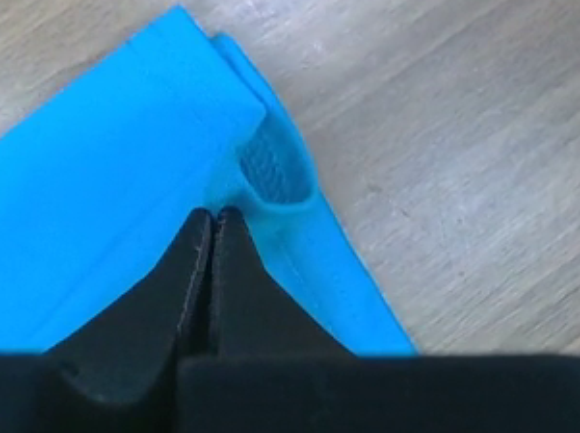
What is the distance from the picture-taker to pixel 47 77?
20.1cm

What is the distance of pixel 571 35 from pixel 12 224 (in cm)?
16.5

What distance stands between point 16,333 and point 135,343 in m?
0.139

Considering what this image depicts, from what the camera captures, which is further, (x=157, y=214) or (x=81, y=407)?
(x=157, y=214)

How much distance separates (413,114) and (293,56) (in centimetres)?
3.8

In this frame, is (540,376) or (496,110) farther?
(496,110)

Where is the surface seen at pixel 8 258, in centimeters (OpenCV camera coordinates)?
(-7.8, 1.2, 20.6)

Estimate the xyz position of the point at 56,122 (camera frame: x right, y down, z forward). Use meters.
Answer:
(-0.064, -0.026, 0.202)

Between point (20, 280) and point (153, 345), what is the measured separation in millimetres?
137

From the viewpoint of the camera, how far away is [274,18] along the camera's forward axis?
0.205 meters

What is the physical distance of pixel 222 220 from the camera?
13.9 centimetres

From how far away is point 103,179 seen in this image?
0.205 m

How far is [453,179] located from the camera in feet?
0.716

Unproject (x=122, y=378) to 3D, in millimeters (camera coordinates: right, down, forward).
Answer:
(-16, 15, 72)

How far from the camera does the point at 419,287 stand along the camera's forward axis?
22.3 centimetres

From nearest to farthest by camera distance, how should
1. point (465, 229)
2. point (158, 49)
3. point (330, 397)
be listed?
point (330, 397) → point (158, 49) → point (465, 229)

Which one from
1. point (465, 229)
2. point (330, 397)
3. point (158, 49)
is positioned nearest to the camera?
point (330, 397)

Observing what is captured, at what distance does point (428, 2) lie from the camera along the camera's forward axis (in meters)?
0.209

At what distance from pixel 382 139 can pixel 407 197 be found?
0.059 ft

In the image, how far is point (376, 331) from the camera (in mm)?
220

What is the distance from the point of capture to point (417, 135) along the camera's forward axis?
0.705 feet
